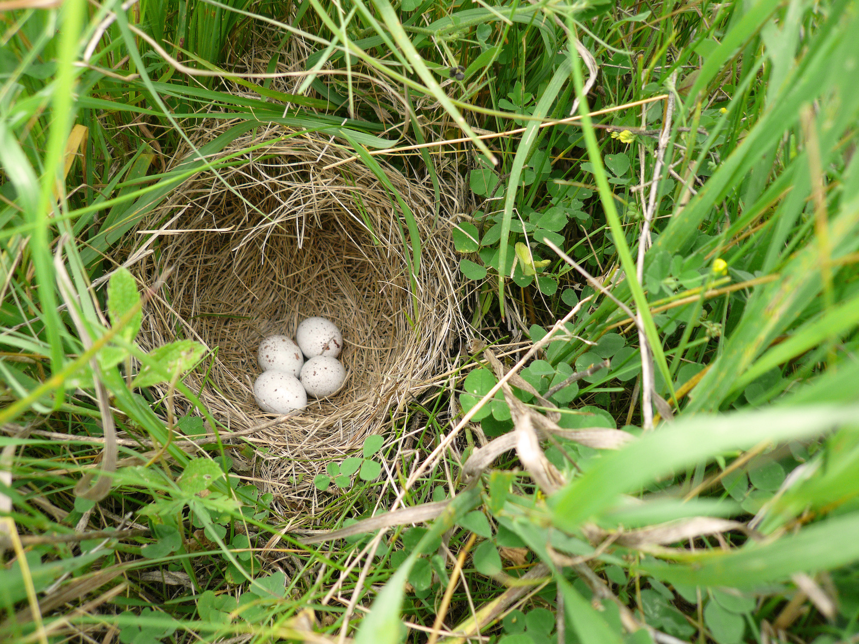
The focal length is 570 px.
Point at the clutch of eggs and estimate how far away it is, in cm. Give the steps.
Location: (294, 367)
Edges: (259, 405), (338, 329)
Apparent size = sqrt((338 - 259)**2 + (405 - 329)**2) = 110 px
True size ~ 4.1 cm
Distance = focal length * true size / apparent size = 570 * 4.1 / 110 = 21.2 cm
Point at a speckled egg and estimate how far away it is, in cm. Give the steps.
Location: (279, 392)
Edges: (253, 384), (306, 401)
Apparent size = sqrt((306 - 253)**2 + (401 - 384)**2) = 56 px
True size ~ 1.9 cm
Distance = focal length * true size / apparent size = 570 * 1.9 / 56 = 19.3 cm
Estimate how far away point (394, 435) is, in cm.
15.5
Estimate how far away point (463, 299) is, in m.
0.161
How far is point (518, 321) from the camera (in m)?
0.154
